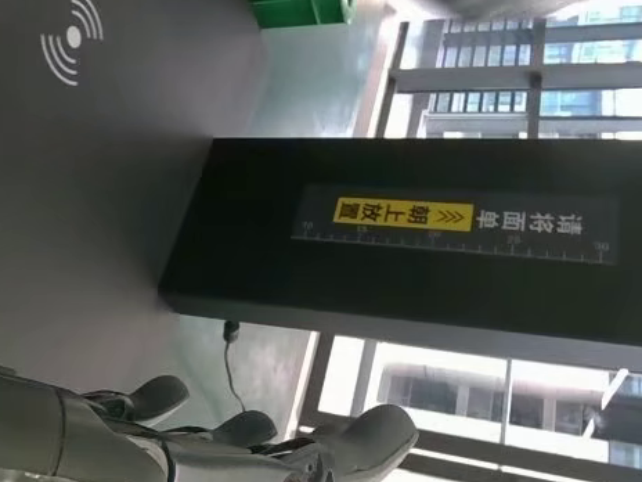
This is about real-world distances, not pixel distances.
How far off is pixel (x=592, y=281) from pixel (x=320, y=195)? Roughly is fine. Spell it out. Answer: One hundred twenty-three millimetres
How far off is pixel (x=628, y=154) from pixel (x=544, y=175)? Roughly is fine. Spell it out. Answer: Thirty-three millimetres
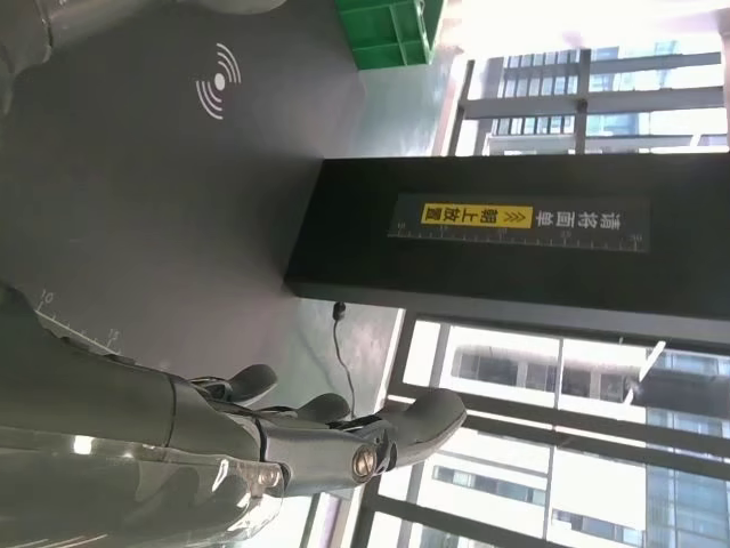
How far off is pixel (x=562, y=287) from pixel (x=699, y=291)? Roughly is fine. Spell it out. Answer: Fifty-seven millimetres
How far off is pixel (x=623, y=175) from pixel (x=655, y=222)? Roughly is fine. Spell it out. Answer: Thirty-two millimetres
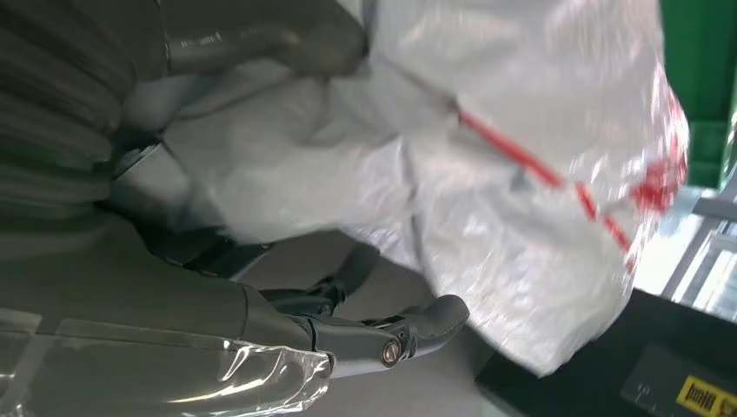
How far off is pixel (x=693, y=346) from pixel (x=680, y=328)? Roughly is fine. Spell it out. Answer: Seven millimetres
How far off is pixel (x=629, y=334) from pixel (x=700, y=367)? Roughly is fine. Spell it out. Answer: Twenty-four millimetres
